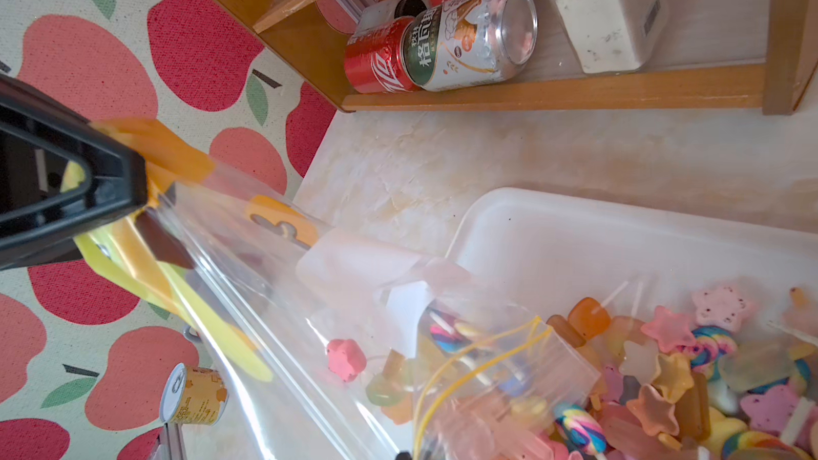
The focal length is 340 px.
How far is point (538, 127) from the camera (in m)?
0.288
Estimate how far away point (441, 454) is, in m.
0.091
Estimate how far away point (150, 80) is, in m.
0.462
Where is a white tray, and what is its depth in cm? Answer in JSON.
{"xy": [553, 247], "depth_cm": 24.3}
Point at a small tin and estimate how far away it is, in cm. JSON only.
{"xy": [194, 397], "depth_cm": 46.8}
